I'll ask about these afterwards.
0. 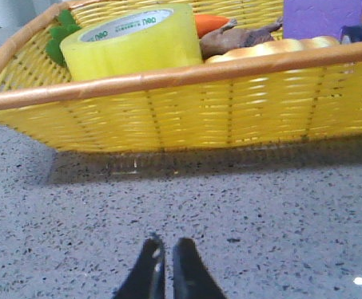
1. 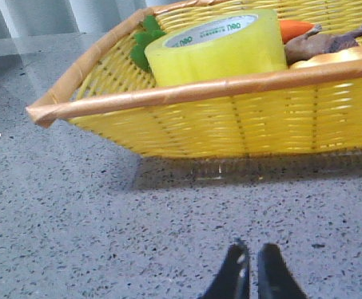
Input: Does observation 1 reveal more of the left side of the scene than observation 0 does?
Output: Yes.
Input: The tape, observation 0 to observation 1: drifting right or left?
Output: Right.
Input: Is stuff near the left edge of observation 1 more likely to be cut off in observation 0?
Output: Yes.
